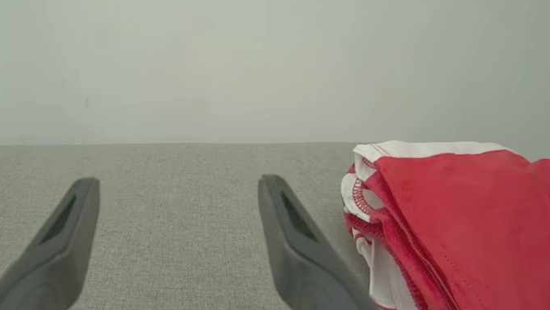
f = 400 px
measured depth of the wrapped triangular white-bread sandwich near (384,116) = not found
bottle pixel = no bottle in this image
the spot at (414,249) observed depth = 0.24m
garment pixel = (519,268)
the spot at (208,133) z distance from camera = 0.67m
